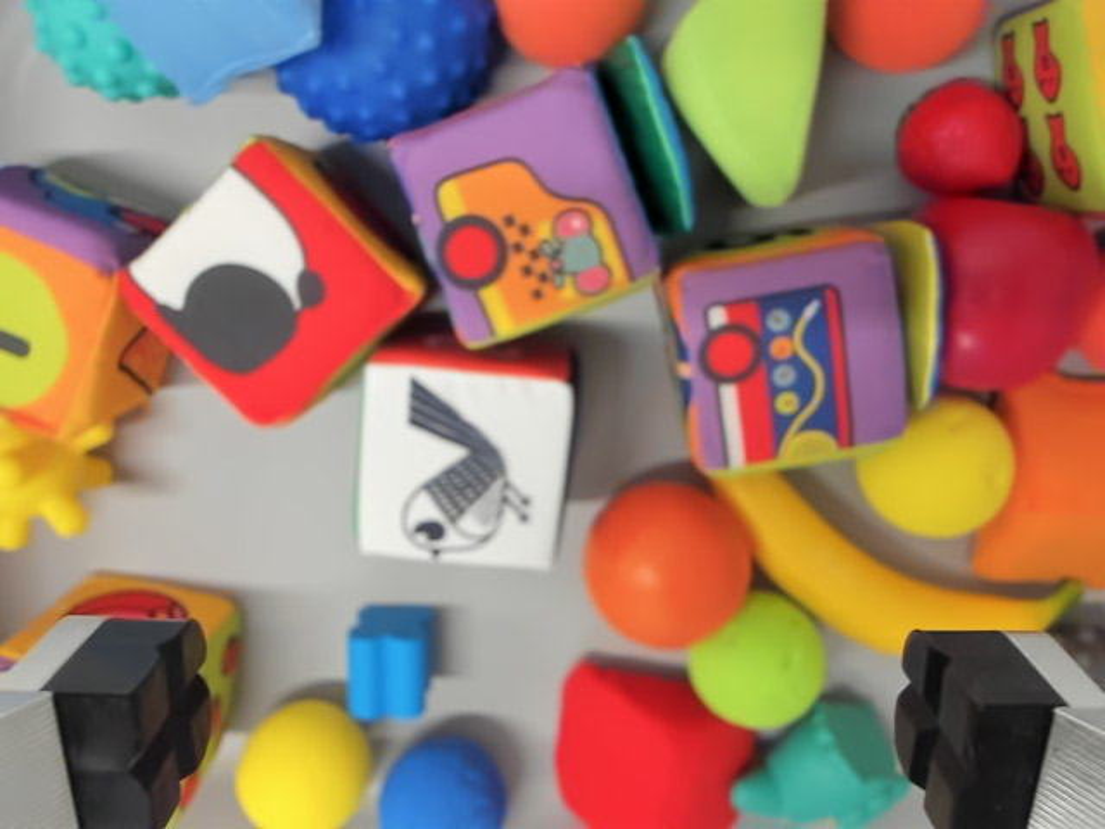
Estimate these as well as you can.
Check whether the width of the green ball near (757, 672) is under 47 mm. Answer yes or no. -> No.
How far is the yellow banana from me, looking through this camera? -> Approximately 388 mm.
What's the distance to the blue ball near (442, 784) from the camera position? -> Approximately 404 mm.
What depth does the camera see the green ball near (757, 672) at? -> Approximately 378 mm.
